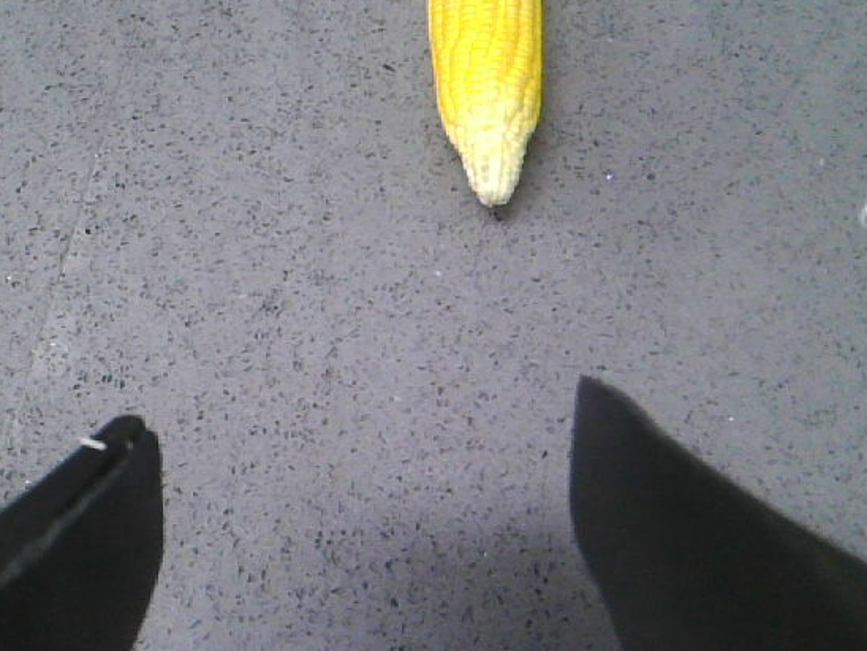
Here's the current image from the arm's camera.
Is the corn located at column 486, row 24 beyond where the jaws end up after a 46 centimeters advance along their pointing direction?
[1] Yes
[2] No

2

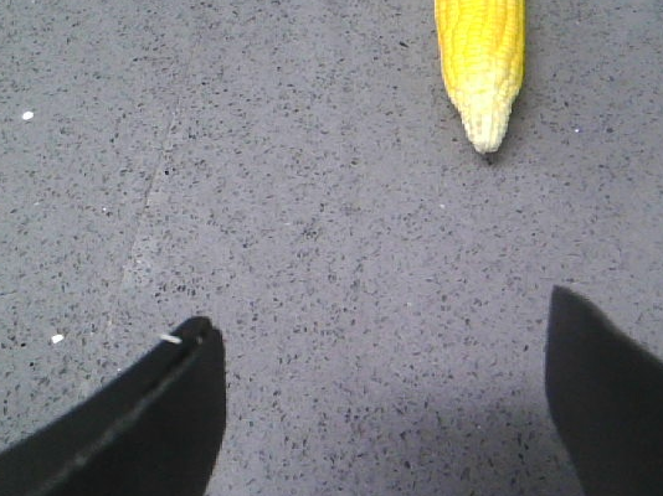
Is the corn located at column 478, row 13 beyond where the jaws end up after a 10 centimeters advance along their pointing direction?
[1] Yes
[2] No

1

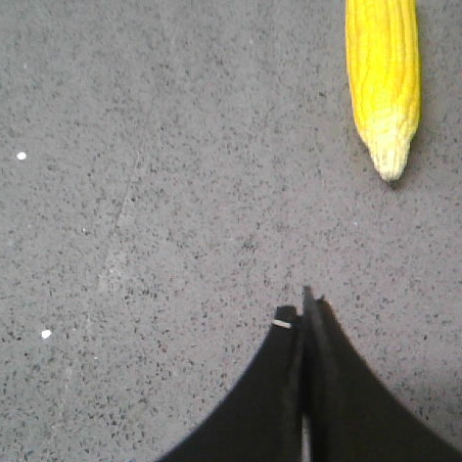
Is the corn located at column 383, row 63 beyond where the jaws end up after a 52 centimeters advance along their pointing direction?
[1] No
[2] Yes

1

